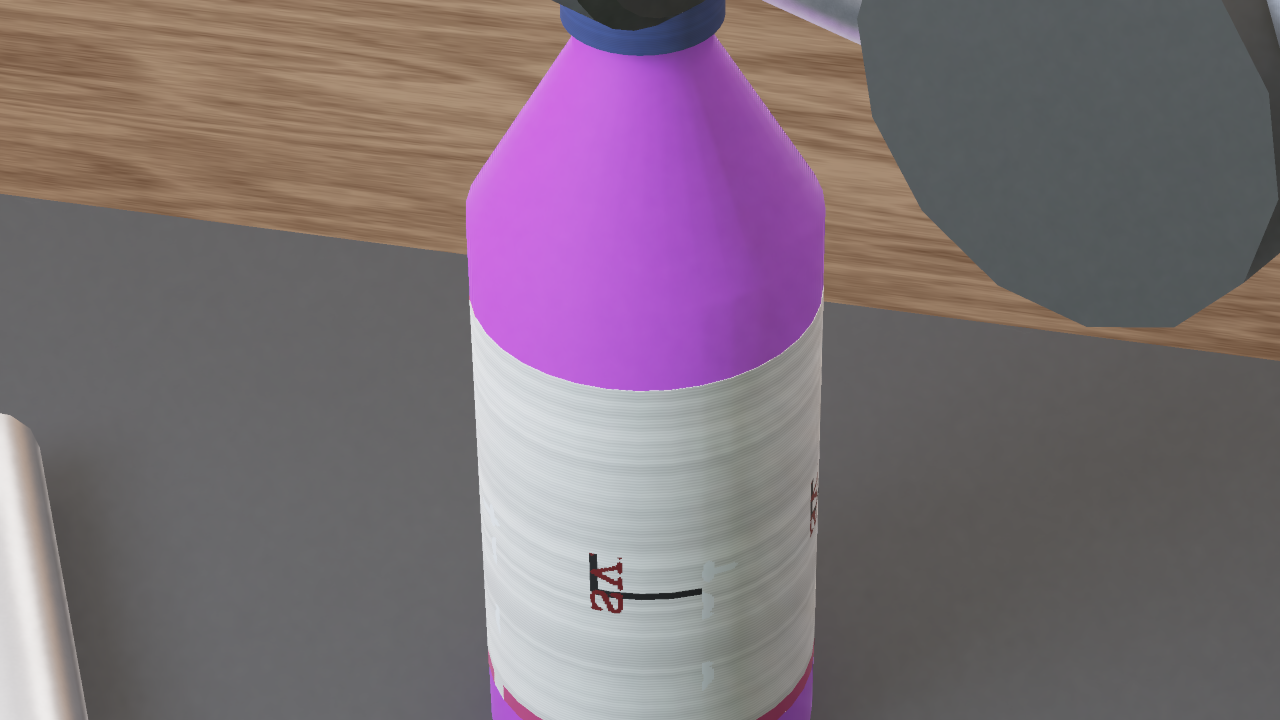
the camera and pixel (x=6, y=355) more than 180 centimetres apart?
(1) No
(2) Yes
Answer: 1
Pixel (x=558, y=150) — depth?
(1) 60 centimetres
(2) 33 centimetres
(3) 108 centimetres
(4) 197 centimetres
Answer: 1
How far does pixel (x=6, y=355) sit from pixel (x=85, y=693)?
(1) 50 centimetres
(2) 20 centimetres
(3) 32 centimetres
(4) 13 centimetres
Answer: 4
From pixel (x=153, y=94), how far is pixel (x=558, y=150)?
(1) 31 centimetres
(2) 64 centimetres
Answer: 2
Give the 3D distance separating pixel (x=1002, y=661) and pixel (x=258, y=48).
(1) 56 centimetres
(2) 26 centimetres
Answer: 1
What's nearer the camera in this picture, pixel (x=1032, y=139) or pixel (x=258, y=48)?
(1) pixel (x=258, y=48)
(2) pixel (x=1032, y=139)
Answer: 2
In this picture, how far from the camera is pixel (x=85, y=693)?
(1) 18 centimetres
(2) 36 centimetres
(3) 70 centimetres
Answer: 3
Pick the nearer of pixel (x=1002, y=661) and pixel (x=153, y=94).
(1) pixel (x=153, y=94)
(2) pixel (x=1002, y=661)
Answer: 2
